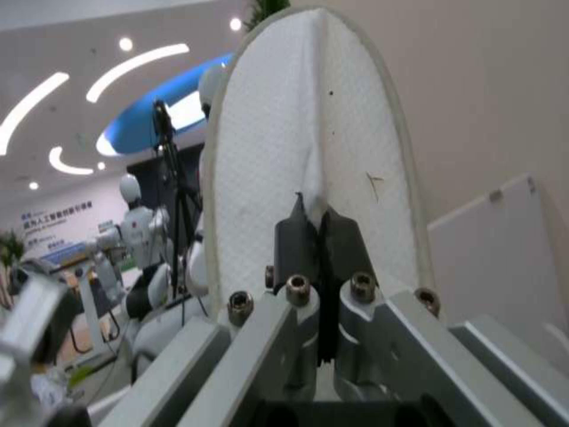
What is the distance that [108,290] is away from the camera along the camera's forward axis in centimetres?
201.3

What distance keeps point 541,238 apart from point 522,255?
94mm

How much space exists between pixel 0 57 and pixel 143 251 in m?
2.688

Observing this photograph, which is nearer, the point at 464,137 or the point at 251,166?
the point at 251,166

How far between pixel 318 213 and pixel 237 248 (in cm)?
4.8

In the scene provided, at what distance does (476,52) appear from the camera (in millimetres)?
903

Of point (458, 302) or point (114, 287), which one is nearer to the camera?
point (458, 302)

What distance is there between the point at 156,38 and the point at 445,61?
153.44 inches

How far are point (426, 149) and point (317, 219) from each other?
119.6cm

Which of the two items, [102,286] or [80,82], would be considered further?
[80,82]

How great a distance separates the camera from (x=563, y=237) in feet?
2.652

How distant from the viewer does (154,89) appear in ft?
14.554

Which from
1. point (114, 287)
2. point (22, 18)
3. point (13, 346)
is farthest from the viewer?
point (22, 18)

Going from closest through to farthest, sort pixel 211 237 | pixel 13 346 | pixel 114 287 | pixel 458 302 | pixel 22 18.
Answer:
pixel 211 237
pixel 13 346
pixel 458 302
pixel 114 287
pixel 22 18

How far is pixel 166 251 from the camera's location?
81.51 inches

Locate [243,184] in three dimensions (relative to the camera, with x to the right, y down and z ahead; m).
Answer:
(-0.023, -0.013, 0.165)

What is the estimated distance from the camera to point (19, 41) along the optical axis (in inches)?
121.88

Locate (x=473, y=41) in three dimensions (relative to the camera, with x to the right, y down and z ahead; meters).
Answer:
(0.599, -0.410, 0.904)

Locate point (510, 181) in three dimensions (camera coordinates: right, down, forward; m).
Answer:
(0.662, -0.072, 0.837)

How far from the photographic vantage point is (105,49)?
11.845 feet

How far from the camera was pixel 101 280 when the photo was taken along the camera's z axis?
2006mm

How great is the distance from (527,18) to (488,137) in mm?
264

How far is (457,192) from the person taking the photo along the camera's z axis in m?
1.084
